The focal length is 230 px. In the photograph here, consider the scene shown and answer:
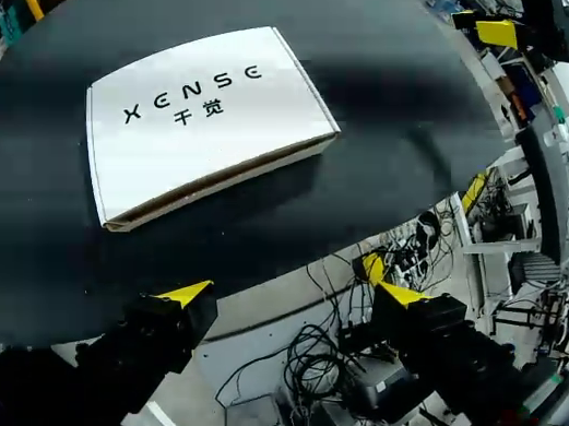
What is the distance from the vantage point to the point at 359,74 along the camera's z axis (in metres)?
0.24

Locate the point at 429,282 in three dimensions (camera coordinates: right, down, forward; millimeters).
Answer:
(838, 416, 1108)

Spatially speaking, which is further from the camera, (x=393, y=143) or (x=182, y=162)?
(x=393, y=143)

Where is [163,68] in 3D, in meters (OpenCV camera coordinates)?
(-0.109, -0.125, 0.153)

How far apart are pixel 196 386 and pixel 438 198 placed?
106.3 cm

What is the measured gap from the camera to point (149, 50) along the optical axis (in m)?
0.19

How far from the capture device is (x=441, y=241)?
1164 millimetres

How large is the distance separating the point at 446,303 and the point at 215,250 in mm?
164

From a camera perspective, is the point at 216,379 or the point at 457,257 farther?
the point at 457,257

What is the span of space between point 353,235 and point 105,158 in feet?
0.73

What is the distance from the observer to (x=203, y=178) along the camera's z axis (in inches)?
5.89

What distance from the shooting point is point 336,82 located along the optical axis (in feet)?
0.75

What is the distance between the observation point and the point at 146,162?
141mm

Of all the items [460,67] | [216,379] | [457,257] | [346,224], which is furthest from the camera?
[457,257]

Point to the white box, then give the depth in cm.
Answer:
(205, 116), 15.4 cm

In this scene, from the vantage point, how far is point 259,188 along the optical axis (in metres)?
0.20

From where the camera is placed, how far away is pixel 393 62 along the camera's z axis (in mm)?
261

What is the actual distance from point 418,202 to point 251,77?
0.22 metres
